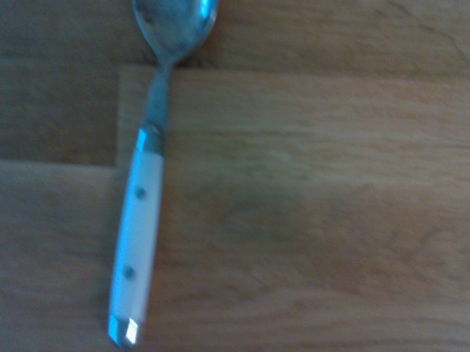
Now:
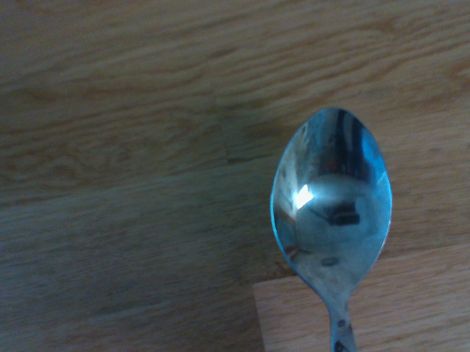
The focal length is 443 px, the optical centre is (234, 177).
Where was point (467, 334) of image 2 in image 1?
[272, 144]
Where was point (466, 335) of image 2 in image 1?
[272, 144]
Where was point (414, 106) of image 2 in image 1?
out of view
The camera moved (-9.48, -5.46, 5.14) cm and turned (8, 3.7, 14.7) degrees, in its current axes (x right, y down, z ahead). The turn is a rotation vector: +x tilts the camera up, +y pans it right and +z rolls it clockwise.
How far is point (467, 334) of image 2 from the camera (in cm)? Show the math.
In image 1: (272, 144)
Lens distortion: small
With the camera's turn undone = (272, 144) rotated by (-8, -3.7, -14.7) degrees = (242, 200)
Shift in x = 242 - 467 = -225 px
Pixels from centre = 242 - 234 = 8 px
Depth = (focal length * move right - pixels from centre * move ahead) / shift = (443 * (-9.48) - 8 * 5.14) / (-225) = (-4199.64 - 41.12) / (-225) = -4240.76 / (-225) = 18.8 cm
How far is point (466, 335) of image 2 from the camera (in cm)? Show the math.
In image 1: (272, 144)
Lens distortion: small
With the camera's turn undone = (272, 144) rotated by (-8, -3.7, -14.7) degrees = (242, 200)
Shift in x = 242 - 466 = -224 px
Pixels from centre = 242 - 234 = 8 px
Depth = (focal length * move right - pixels from centre * move ahead) / shift = (443 * (-9.48) - 8 * 5.14) / (-224) = (-4199.64 - 41.12) / (-224) = -4240.76 / (-224) = 18.9 cm
